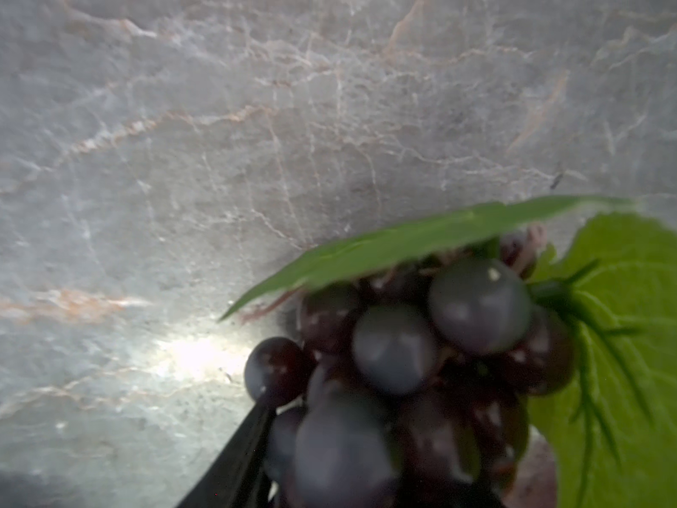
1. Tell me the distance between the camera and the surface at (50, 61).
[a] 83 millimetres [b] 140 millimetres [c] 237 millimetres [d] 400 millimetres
[a]
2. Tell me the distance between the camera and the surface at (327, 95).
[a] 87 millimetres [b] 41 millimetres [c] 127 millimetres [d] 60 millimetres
[a]
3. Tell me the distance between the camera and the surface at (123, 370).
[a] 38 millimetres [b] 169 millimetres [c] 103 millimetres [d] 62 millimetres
[c]
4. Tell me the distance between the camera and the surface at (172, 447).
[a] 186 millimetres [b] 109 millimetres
[b]
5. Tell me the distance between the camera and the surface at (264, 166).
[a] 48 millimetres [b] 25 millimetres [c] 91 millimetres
[c]
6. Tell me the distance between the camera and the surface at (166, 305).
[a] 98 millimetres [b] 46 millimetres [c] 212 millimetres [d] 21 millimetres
[a]
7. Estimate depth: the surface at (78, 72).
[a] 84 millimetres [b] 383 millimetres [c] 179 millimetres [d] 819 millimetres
[a]
